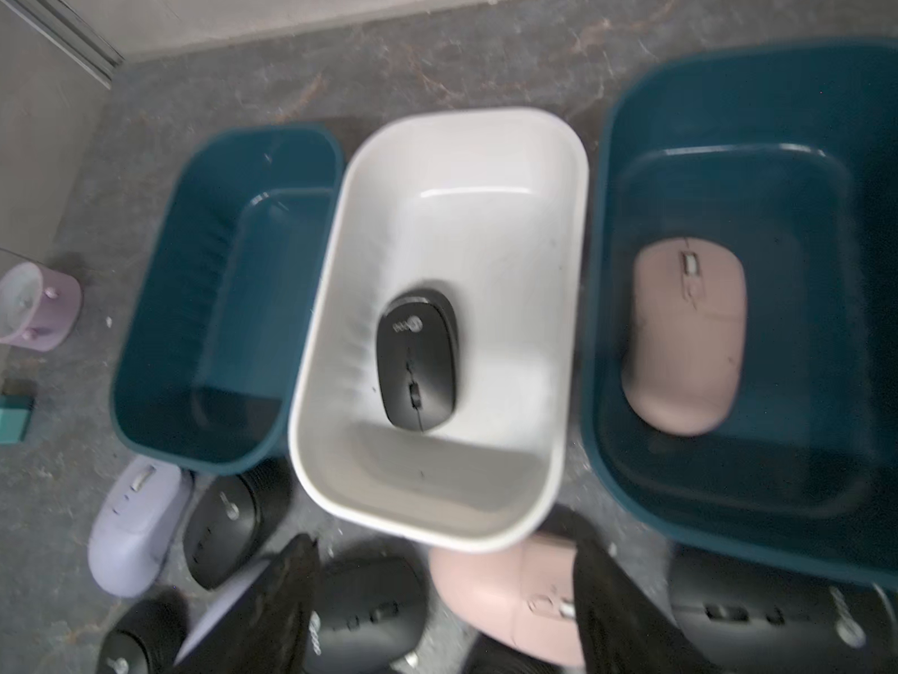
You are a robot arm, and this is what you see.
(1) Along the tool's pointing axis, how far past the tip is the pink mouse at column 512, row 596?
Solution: 0.062 metres ahead.
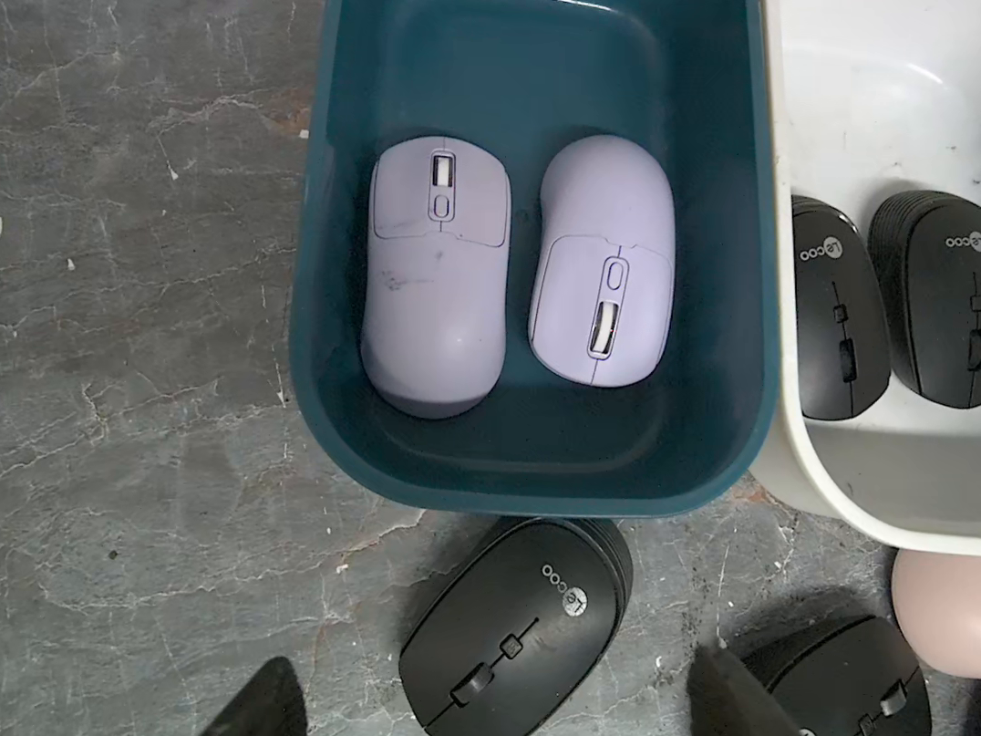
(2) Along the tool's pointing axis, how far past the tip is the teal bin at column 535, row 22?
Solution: 0.274 metres ahead.
